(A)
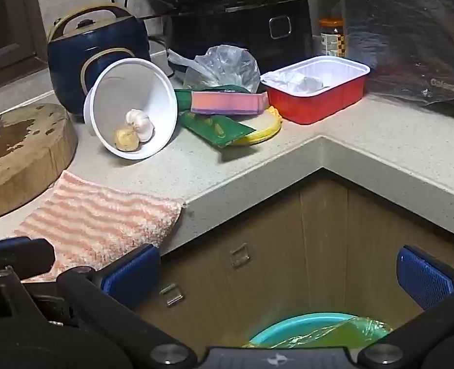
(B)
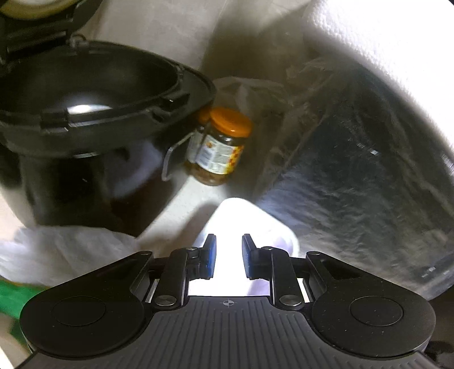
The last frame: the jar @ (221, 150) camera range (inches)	12
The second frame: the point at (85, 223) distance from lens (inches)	5
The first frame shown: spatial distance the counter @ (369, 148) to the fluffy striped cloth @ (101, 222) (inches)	14
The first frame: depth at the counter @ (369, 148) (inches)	18
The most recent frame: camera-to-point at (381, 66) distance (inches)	4
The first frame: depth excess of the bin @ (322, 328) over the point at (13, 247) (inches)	19
